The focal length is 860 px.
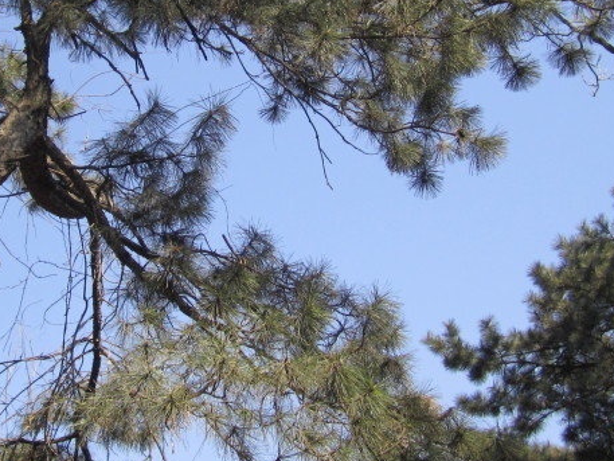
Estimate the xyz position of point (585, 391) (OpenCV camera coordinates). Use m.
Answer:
(2.19, 1.26, 7.35)

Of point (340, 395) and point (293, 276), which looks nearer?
point (340, 395)

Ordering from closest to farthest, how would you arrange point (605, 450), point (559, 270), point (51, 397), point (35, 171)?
1. point (51, 397)
2. point (35, 171)
3. point (605, 450)
4. point (559, 270)

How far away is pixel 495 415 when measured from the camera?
8266 mm

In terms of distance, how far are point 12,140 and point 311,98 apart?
1.46 m

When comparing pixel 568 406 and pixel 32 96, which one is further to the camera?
pixel 568 406

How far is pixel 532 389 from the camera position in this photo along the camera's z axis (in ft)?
26.3

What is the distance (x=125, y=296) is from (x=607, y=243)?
600 cm

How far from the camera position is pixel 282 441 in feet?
10.2

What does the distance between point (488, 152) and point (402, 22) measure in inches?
33.0

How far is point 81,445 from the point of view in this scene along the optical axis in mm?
3728

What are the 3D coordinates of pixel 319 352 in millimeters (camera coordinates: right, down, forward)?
(36, 448, 3292)

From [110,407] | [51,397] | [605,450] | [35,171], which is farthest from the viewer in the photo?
[605,450]

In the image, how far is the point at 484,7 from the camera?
4.25m

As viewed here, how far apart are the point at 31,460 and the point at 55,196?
1.30 metres

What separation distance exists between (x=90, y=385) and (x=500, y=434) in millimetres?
1653

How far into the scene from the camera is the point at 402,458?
3.14m

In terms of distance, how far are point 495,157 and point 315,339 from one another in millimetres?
1605

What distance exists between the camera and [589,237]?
9.12 m

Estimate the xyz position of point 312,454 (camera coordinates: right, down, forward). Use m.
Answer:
(0.01, 0.77, 3.10)

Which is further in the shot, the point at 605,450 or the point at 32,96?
the point at 605,450

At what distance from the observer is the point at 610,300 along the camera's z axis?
24.8 feet

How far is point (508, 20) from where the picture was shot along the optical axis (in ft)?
13.7
